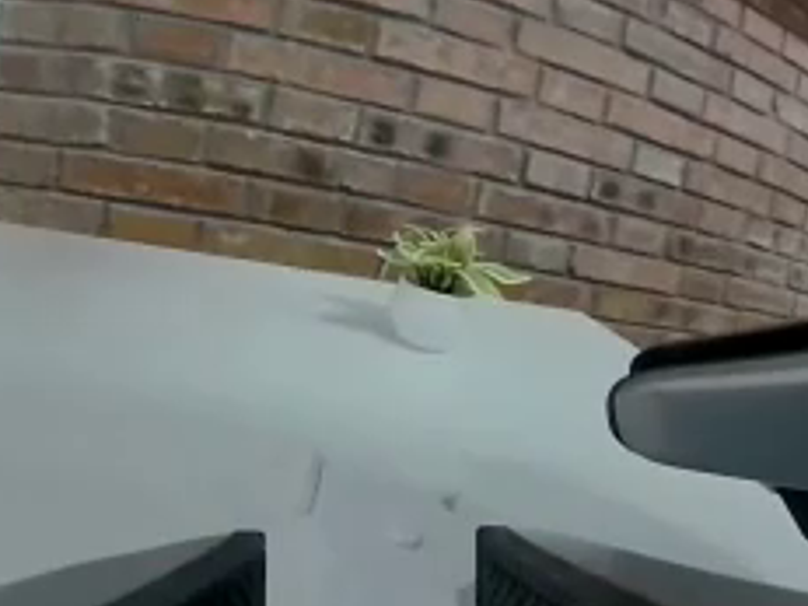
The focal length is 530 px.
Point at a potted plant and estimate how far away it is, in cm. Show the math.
Location: (442, 271)
Edges: (394, 315), (476, 244)
Apparent span = sqrt((476 - 394)^2 + (315 - 244)^2) = 108 px
Physical span ≈ 7.1 cm
Distance = focal length * physical span / apparent span = 530 * 7.1 / 108 = 34.8 cm
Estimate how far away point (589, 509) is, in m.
0.211
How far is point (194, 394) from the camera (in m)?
0.240
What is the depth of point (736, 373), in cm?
11.6
